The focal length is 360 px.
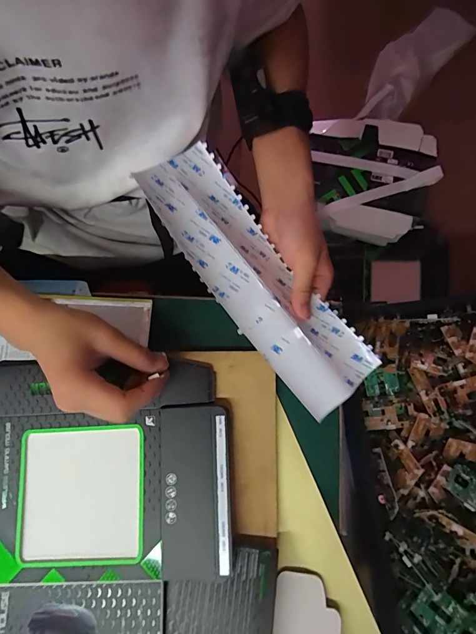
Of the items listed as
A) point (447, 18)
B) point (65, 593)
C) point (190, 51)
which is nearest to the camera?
point (190, 51)

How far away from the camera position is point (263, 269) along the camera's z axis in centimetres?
36.2

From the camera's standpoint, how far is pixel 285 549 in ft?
1.22

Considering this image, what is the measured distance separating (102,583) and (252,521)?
15.1 centimetres

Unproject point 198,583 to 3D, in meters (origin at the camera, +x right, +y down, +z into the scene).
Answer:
(-0.037, 0.253, 0.341)

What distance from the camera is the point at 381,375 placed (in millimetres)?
503

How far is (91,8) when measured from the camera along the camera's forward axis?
21.8 centimetres

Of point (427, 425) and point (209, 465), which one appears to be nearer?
point (209, 465)

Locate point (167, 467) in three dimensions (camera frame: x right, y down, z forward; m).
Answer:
(-0.070, 0.149, 0.355)

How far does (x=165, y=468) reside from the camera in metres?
0.35

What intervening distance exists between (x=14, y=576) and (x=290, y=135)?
1.680 feet

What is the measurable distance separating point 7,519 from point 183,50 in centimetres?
44.7

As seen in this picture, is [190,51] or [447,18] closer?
[190,51]

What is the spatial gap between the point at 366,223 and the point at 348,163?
181 millimetres

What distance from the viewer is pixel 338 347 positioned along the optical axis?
364 mm

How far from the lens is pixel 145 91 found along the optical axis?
0.29m

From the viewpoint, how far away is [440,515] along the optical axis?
431 mm

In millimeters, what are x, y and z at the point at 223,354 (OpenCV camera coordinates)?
(-15, 40, 386)

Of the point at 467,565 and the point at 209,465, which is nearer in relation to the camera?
the point at 209,465

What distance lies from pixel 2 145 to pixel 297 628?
525 mm

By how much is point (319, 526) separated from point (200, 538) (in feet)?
0.41

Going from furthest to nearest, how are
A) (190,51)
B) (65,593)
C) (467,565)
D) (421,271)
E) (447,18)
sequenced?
(447,18) > (421,271) > (467,565) > (65,593) > (190,51)

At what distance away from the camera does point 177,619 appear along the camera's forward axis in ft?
1.10
